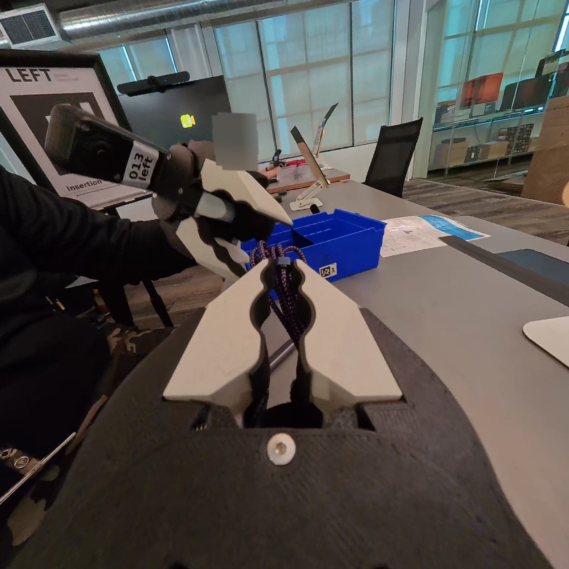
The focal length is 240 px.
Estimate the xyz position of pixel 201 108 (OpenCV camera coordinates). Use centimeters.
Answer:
(-109.2, -232.3, 314.8)

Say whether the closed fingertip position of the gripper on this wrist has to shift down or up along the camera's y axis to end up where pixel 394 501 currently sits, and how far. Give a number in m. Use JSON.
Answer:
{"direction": "down", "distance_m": 0.053}

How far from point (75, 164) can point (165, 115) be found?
3.950 metres

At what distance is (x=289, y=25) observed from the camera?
3.929m

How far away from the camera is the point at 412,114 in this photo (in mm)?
4281

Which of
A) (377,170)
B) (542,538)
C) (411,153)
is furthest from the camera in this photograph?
(377,170)

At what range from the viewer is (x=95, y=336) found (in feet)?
1.301

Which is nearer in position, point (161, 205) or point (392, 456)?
point (392, 456)

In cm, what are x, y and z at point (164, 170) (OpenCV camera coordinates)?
(-11.8, -11.3, 23.6)

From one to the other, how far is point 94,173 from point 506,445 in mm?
433

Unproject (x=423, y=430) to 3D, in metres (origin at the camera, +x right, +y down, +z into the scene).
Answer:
(0.033, 0.034, 0.056)

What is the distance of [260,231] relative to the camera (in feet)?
0.921

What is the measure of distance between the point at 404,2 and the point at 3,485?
627.9cm

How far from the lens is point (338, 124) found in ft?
15.182

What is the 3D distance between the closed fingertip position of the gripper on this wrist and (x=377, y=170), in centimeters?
185.6

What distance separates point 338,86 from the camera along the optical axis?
4344 mm

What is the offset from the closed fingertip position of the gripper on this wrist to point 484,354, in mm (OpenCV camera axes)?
(260, 105, 158)

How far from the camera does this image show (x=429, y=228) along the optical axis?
0.705m

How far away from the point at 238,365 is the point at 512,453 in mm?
294

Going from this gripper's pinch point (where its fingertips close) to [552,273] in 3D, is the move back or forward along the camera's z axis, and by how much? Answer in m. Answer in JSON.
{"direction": "forward", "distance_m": 0.283}

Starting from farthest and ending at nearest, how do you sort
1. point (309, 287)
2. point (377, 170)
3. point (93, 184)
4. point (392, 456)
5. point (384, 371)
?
point (377, 170) > point (93, 184) > point (309, 287) > point (384, 371) > point (392, 456)

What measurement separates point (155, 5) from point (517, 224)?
5019 millimetres

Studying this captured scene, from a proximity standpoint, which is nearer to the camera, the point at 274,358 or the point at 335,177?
the point at 274,358

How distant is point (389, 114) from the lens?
4.536 m

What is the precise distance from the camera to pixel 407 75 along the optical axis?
4203mm

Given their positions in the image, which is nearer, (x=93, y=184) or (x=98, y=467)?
(x=98, y=467)

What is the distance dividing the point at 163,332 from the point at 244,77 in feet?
17.374
